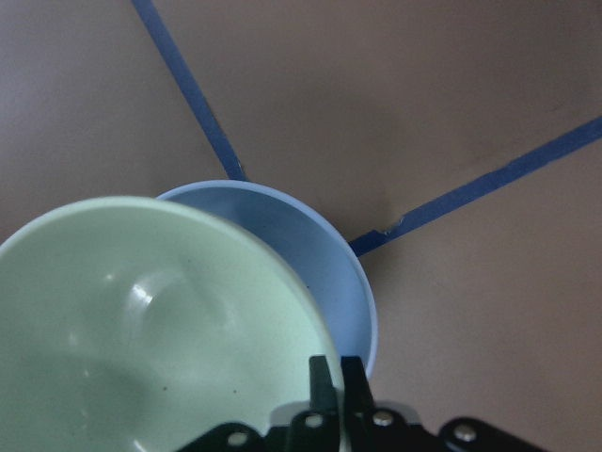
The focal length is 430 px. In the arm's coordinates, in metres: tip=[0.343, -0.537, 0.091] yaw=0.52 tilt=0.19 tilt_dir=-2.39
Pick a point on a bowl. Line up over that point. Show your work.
Bowl: at (155, 325)
Spot straight below the gripper: (355, 305)
Gap right in the picture ≈ -0.077 m
Gap up in the picture ≈ 0.016 m (measured in the arm's xy plane; from this camera angle, the point appears below the landing spot)
Picture right, in the arm's axes = (cos(yaw), sin(yaw)) = (cos(0.52), sin(0.52)) = (0.868, 0.497)
Picture up, in the arm's axes = (-sin(yaw), cos(yaw)) = (-0.497, 0.868)
Move = gap right × picture right + gap up × picture up = -0.077 × (0.868, 0.497) + 0.016 × (-0.497, 0.868) = (-0.075, -0.024) m
Target = tip + move = (0.343, -0.537) + (-0.075, -0.024) = (0.268, -0.561) m
Length of the move = √((-0.075)² + (-0.024)²) = 0.079 m
Lined up already (within 0.02 m)? 0.079 ≥ 0.02, so no
